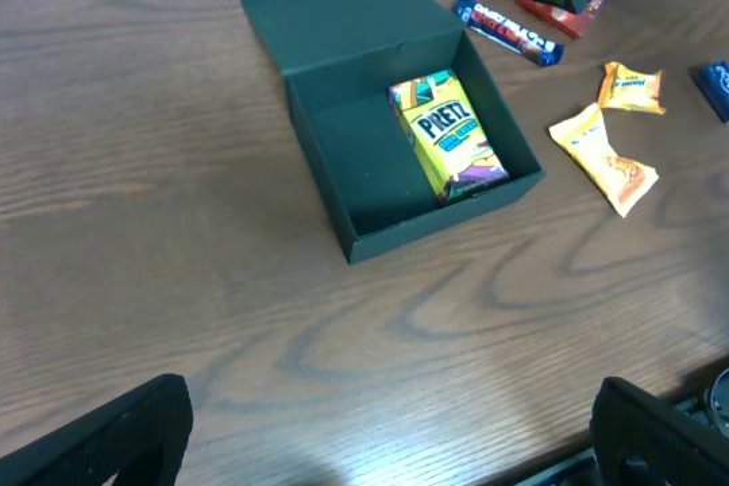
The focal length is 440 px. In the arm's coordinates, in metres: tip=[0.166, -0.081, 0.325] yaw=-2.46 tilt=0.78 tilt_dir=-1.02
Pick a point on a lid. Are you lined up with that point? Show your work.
Lid: at (313, 31)
Where the gripper would land if it went straight down: (340, 389)
Gap right in the image ≈ -0.044 m
Gap up in the image ≈ 0.352 m
Image right, in the arm's axes = (cos(yaw), sin(yaw)) = (cos(-2.46), sin(-2.46)) = (-0.777, -0.630)
Image up, in the arm's axes = (-sin(yaw), cos(yaw)) = (0.630, -0.777)
Move = gap right * image right + gap up * image up = -0.044 * (-0.777, -0.630) + 0.352 * (0.630, -0.777) = (0.256, -0.246) m
Goal = tip + move = (0.166, -0.081) + (0.256, -0.246) = (0.422, -0.327) m
Distance to move = sqrt(0.256^2 + (-0.246)^2) = 0.355 m
Lined up (within 0.02 m)? 0.355 >= 0.02, so no
